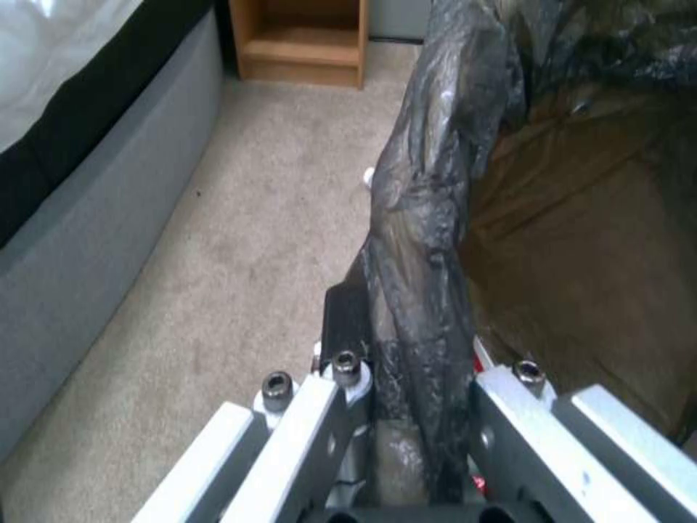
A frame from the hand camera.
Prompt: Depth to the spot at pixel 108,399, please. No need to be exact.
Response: About 57 cm

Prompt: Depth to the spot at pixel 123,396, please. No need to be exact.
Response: About 57 cm

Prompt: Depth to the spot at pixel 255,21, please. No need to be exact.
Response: About 117 cm

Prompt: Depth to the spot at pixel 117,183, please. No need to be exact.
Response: About 62 cm

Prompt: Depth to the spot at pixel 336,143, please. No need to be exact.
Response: About 95 cm

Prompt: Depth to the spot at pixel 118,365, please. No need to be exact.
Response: About 60 cm

